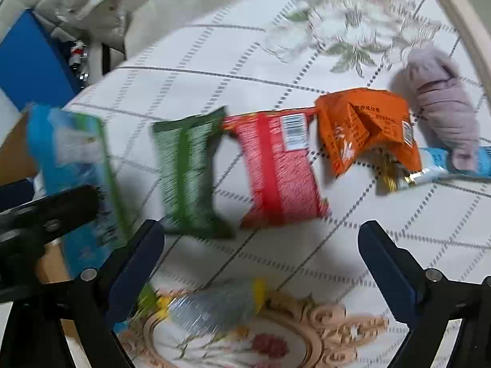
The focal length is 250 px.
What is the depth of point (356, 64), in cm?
20.6
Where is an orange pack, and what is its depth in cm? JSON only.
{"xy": [358, 119], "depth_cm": 16.0}
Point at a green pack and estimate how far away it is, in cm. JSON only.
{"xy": [187, 142], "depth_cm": 19.6}
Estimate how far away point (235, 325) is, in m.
0.224
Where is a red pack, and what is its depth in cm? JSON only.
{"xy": [274, 139], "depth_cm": 18.7}
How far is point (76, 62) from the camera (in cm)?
63.2
